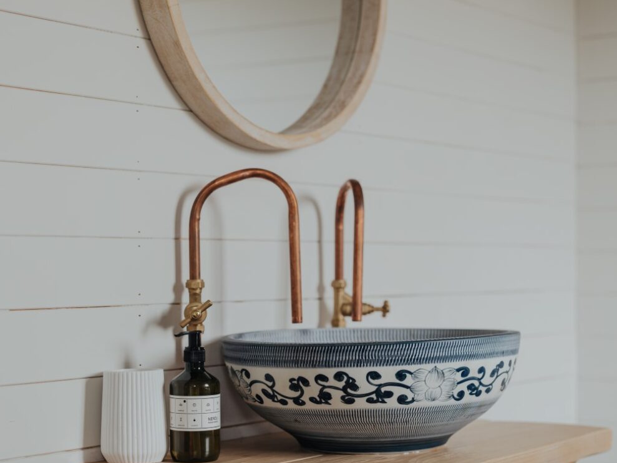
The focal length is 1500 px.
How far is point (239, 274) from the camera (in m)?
2.291
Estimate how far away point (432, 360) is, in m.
2.025
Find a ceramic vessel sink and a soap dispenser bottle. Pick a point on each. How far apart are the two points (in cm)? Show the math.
Ceramic vessel sink: at (370, 384), depth ≈ 201.4 cm
Soap dispenser bottle: at (194, 407), depth ≈ 204.8 cm
Gap in the image plane ≈ 24.1 cm
Depth gap = 204.8 - 201.4 = 3.4 cm
Total distance = √(gap in the image plane² + depth gap²) = √(24.1² + 3.4²) = 24.3 cm
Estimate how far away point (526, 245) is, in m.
2.962
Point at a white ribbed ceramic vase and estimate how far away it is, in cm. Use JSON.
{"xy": [134, 415], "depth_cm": 204.1}
